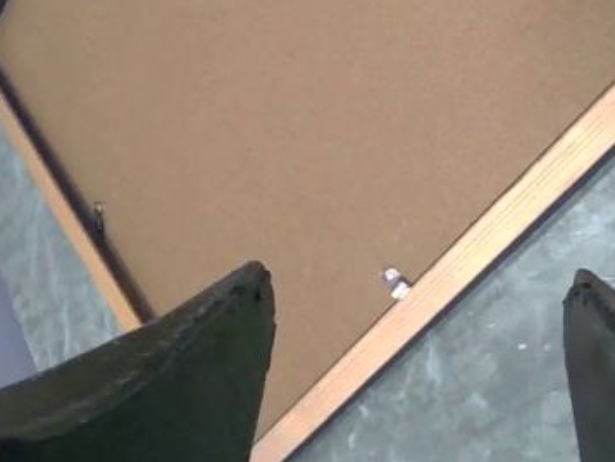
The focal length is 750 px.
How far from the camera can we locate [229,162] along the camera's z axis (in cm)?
39.1

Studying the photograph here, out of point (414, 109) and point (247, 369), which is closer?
point (247, 369)

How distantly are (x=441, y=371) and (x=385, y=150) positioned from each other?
0.326ft

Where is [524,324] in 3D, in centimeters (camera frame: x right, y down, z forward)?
(8.8, 3.8, 29.2)

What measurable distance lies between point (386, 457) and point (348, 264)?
0.092 m

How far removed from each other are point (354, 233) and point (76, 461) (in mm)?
274

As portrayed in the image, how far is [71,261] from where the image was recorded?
0.501 metres

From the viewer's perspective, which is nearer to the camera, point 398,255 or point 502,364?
point 502,364

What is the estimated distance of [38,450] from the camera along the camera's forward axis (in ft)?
0.219

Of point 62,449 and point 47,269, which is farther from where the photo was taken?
point 47,269

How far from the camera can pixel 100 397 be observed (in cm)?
8.8

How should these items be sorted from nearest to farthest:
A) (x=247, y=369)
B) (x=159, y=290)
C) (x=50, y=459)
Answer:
(x=50, y=459)
(x=247, y=369)
(x=159, y=290)

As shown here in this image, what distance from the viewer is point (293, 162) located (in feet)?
1.182

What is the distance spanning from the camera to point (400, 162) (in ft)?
1.042

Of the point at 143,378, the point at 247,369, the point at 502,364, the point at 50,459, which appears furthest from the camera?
the point at 502,364

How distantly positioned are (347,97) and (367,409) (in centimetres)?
14.6

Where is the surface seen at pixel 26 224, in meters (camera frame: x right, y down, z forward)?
(-0.180, -0.005, 0.531)

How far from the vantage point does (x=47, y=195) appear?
0.480 metres

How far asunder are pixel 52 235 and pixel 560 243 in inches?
13.72

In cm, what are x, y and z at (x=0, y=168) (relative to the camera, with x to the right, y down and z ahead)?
(-20.1, -4.3, 54.1)

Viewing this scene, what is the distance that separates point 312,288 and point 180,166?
0.107 m

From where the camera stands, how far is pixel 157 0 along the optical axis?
40.8cm

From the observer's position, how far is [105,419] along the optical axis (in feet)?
0.262
